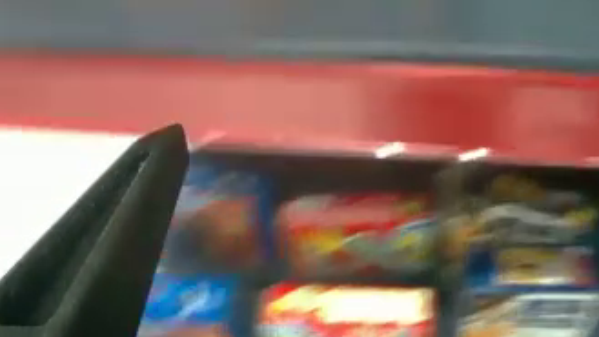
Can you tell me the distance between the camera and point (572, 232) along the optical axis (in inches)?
20.07

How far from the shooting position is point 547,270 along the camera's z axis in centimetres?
48.8

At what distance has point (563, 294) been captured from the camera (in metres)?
0.472

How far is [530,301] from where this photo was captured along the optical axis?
0.482 meters

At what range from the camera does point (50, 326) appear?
0.081 metres

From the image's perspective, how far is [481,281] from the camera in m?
0.491

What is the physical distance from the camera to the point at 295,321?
568 mm

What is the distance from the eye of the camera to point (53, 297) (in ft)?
0.292
